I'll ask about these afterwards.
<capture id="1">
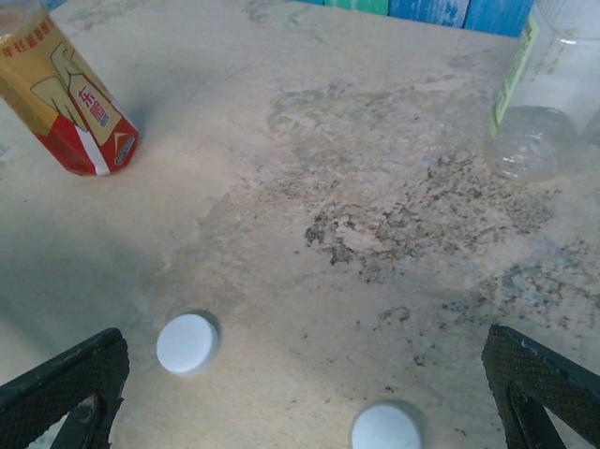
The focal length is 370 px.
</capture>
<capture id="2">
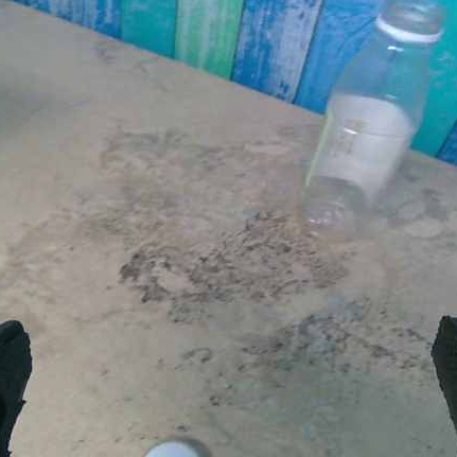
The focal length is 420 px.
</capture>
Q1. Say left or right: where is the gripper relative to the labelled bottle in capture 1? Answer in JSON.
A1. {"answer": "right"}

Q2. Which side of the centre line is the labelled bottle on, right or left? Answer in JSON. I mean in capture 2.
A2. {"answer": "right"}

